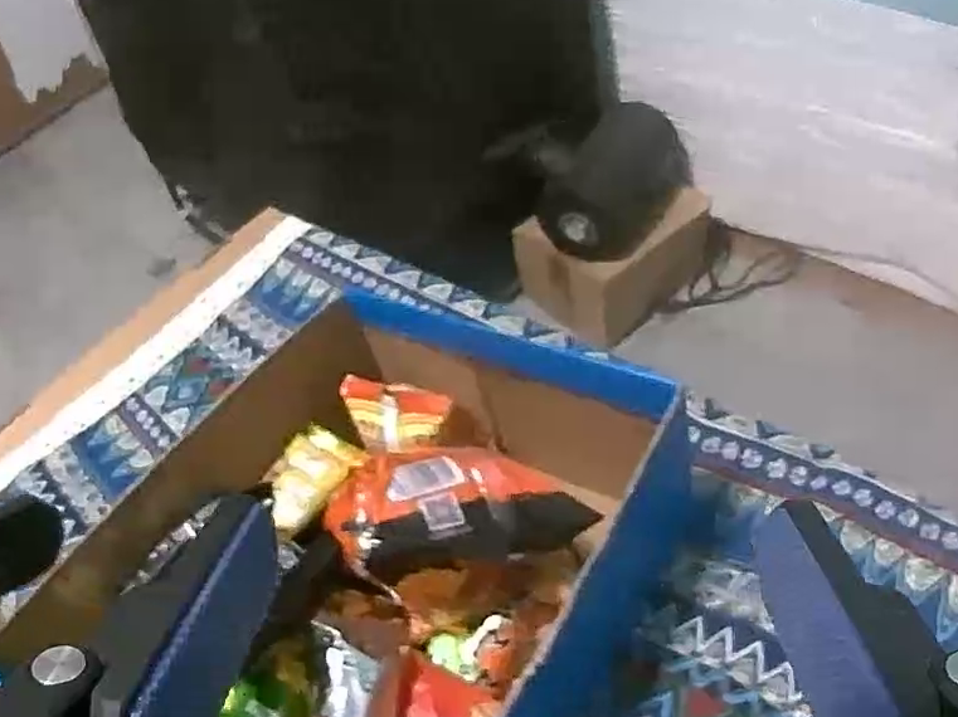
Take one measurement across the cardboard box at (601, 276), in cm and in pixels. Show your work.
Real size ≈ 26.0 cm
Edges: (526, 292), (706, 256)
Size in pixels = sqrt((706 - 526)^2 + (292 - 256)^2) = 184 px
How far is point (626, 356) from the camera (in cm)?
101.4
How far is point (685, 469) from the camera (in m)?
0.377
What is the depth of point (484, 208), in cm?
99.7
